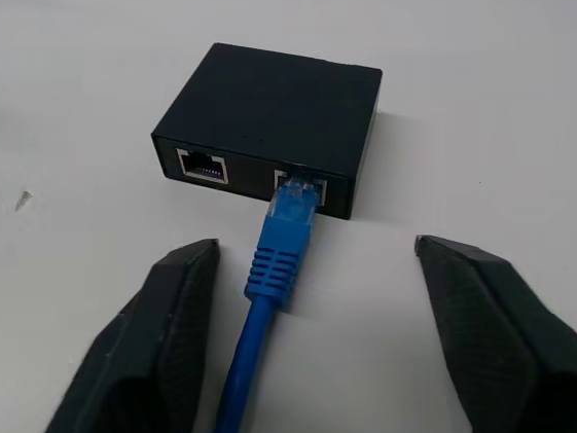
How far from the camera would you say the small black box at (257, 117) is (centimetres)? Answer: 11.0 centimetres.
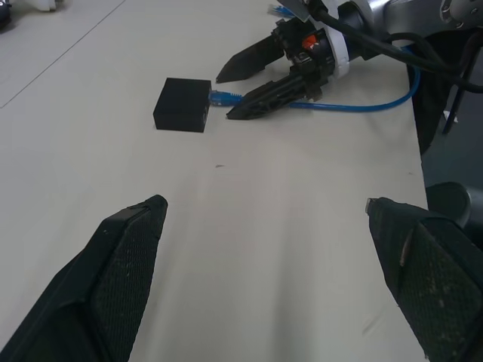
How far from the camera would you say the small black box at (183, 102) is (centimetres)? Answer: 26.4 centimetres.
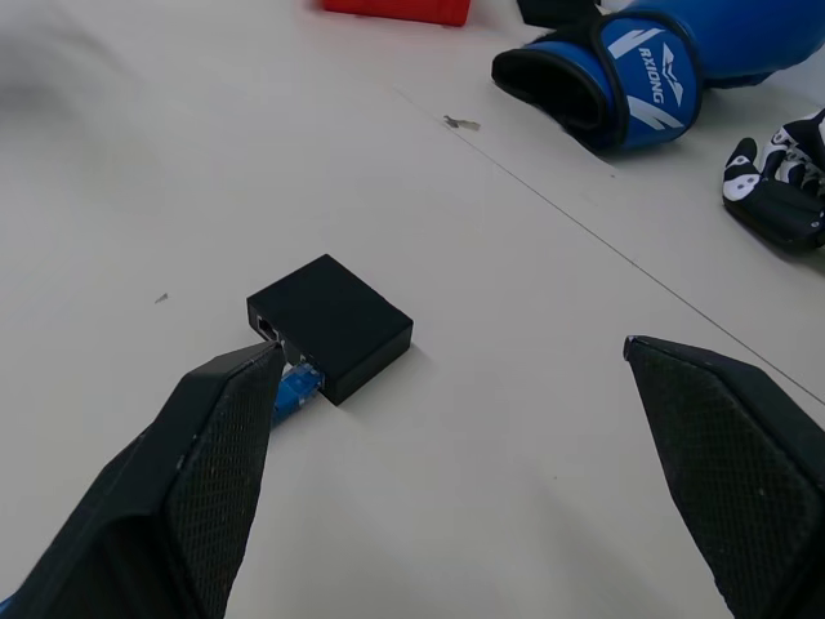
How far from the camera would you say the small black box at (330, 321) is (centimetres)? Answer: 20.3 centimetres.
